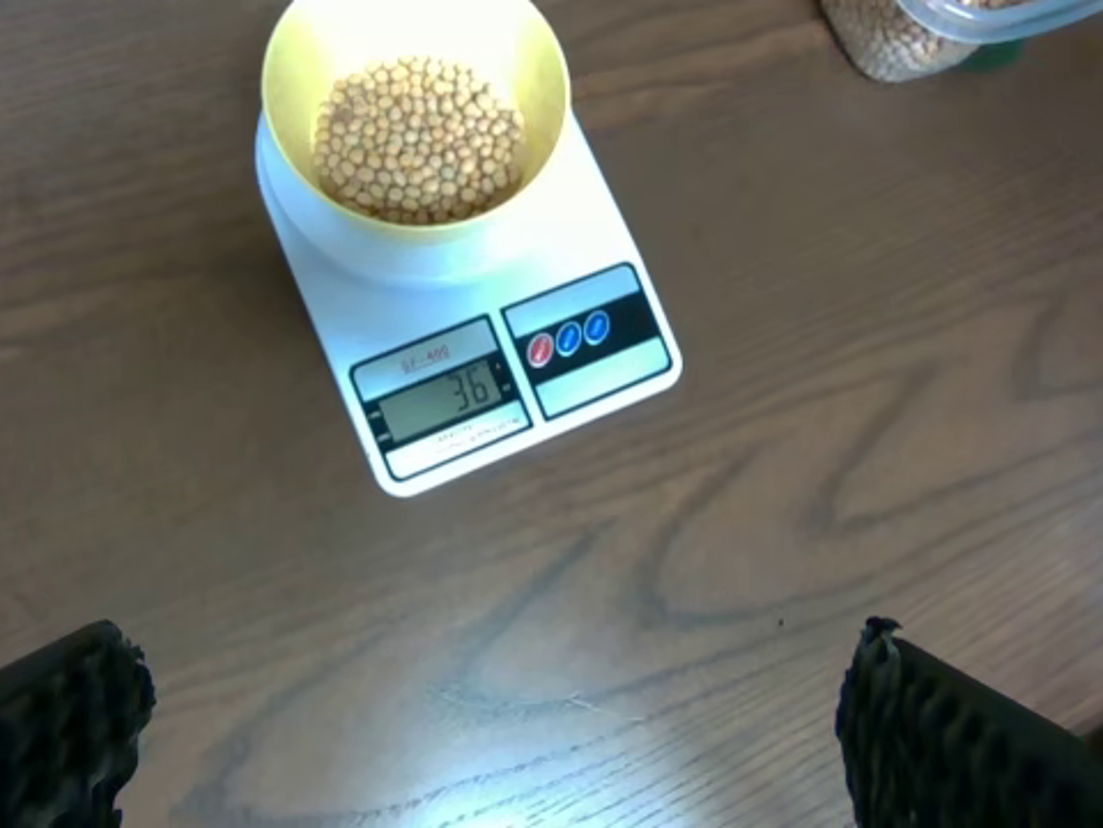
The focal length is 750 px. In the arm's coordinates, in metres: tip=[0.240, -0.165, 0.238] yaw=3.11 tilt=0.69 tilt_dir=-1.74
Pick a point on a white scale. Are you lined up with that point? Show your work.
White scale: at (499, 336)
Going straight down, the gripper lands at: (435, 610)
Offset right in the image ≈ 0.024 m
Offset up in the image ≈ 0.120 m
Image right, in the arm's axes = (cos(yaw), sin(yaw)) = (cos(3.11), sin(3.11)) = (-1.000, 0.032)
Image up, in the arm's axes = (-sin(yaw), cos(yaw)) = (-0.032, -1.000)
Move = offset right · image right + offset up · image up = 0.024 · (-1.000, 0.032) + 0.120 · (-0.032, -1.000) = (-0.028, -0.119) m
New position = tip + move = (0.240, -0.165) + (-0.028, -0.119) = (0.212, -0.284) m
Distance to move = √((-0.028)² + (-0.119)²) = 0.122 m
Lined up (within 0.02 m)? 0.122 ≥ 0.02, so no
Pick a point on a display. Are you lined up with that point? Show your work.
Display: at (463, 392)
Going straight down, the gripper lands at: (435, 610)
Offset right in the image ≈ 0.009 m
Offset up in the image ≈ 0.095 m
Image right, in the arm's axes = (cos(yaw), sin(yaw)) = (cos(3.11), sin(3.11)) = (-1.000, 0.032)
Image up, in the arm's axes = (-sin(yaw), cos(yaw)) = (-0.032, -1.000)
Move = offset right · image right + offset up · image up = 0.009 · (-1.000, 0.032) + 0.095 · (-0.032, -1.000) = (-0.012, -0.095) m
New position = tip + move = (0.240, -0.165) + (-0.012, -0.095) = (0.228, -0.260) m
Distance to move = √((-0.012)² + (-0.095)²) = 0.096 m
Lined up (within 0.02 m)? 0.096 ≥ 0.02, so no
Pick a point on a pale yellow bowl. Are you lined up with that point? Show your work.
Pale yellow bowl: at (309, 60)
Going straight down, the gripper lands at: (435, 610)
Offset right in the image ≈ -0.061 m
Offset up in the image ≈ 0.218 m
Image right, in the arm's axes = (cos(yaw), sin(yaw)) = (cos(3.11), sin(3.11)) = (-1.000, 0.032)
Image up, in the arm's axes = (-sin(yaw), cos(yaw)) = (-0.032, -1.000)
Move = offset right · image right + offset up · image up = -0.061 · (-1.000, 0.032) + 0.218 · (-0.032, -1.000) = (0.054, -0.220) m
New position = tip + move = (0.240, -0.165) + (0.054, -0.220) = (0.294, -0.385) m
Distance to move = √(0.054² + (-0.220)²) = 0.227 m
Lined up (within 0.02 m)? 0.227 ≥ 0.02, so no
